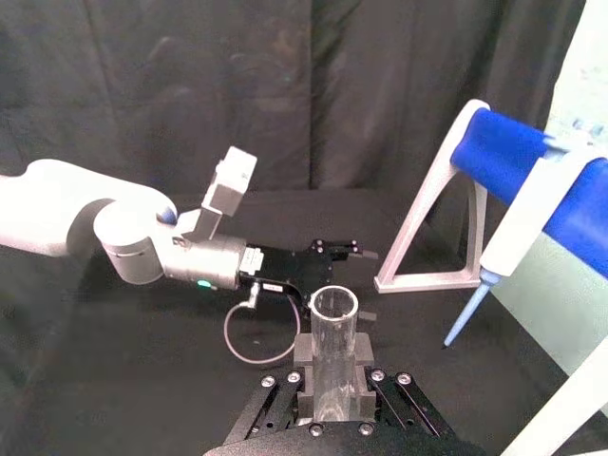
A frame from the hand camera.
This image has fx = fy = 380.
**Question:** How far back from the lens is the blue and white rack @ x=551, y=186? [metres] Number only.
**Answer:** 0.290

